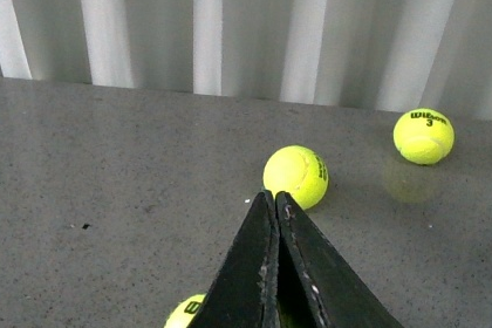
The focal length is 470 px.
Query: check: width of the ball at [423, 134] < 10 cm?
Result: yes
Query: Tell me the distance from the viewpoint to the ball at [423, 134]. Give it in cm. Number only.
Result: 55.0
